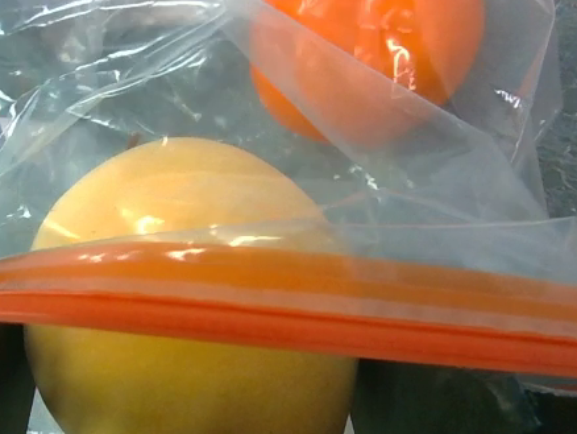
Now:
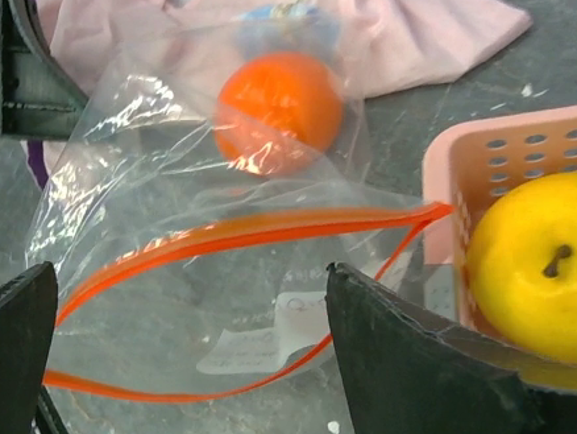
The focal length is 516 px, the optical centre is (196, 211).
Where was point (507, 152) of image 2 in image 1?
out of view
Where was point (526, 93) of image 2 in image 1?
out of view
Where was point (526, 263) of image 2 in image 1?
out of view
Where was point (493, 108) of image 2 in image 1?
out of view
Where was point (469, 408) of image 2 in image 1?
on the gripper
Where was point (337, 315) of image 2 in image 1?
on the gripper
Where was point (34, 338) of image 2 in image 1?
on the gripper
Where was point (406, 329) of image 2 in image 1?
on the gripper
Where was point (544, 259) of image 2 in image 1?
out of view
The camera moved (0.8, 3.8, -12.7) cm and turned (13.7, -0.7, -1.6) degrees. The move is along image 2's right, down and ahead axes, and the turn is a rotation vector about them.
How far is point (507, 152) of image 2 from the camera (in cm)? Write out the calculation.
Match in image 1: out of view, so can't triangulate
Estimated depth ≈ 23.2 cm
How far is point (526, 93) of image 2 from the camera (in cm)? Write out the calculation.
Match in image 1: out of view, so can't triangulate
Estimated depth ≈ 29.9 cm
